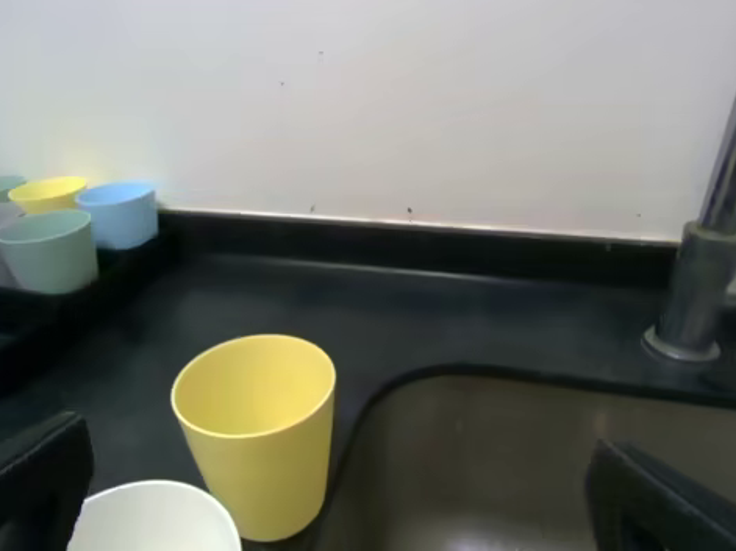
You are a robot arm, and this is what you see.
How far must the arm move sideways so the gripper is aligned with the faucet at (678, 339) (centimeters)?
That's 24.4 cm to the right.
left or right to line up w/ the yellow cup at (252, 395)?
left
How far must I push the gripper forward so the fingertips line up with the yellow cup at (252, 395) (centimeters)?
Looks like 13.4 cm.
